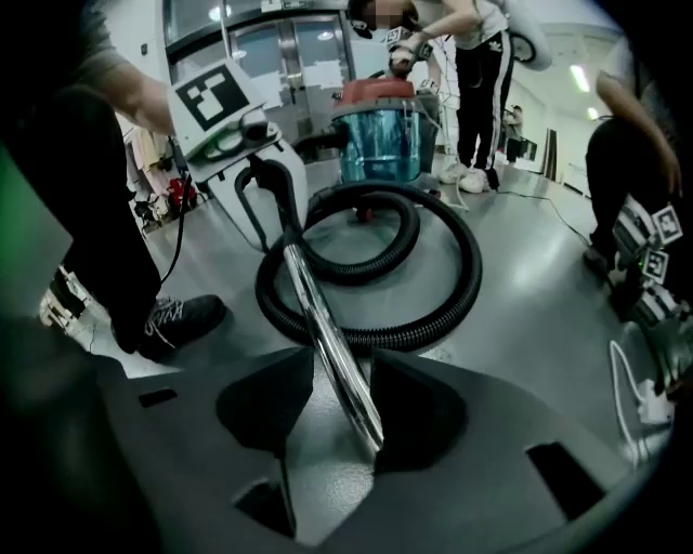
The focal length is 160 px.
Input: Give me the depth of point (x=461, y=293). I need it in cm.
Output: About 23.9cm
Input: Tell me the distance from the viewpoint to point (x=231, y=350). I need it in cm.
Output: About 26.3cm
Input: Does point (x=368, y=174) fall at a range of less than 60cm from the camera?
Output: Yes
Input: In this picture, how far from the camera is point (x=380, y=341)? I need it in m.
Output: About 0.220m
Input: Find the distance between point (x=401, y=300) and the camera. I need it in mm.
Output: About 298mm
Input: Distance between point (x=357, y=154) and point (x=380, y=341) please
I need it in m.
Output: About 0.536m
